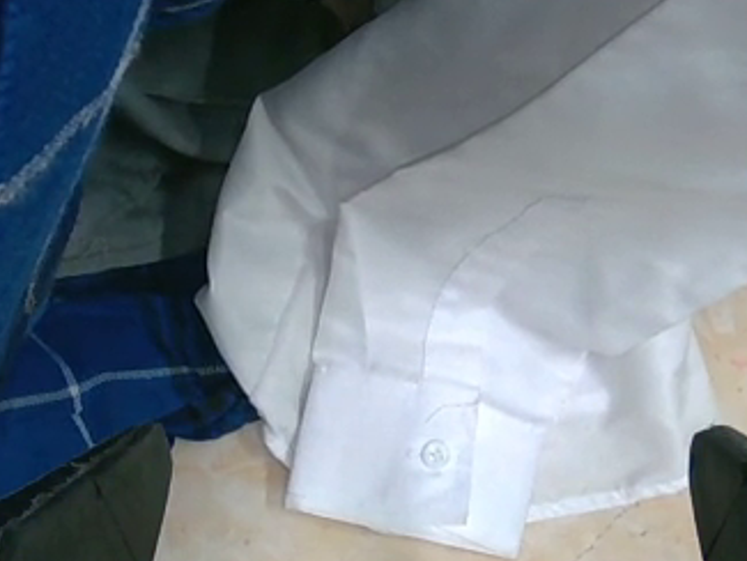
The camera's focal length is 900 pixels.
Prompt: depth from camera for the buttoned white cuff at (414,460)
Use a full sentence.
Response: The buttoned white cuff at (414,460) lies at roughly 14.1 inches from the camera.

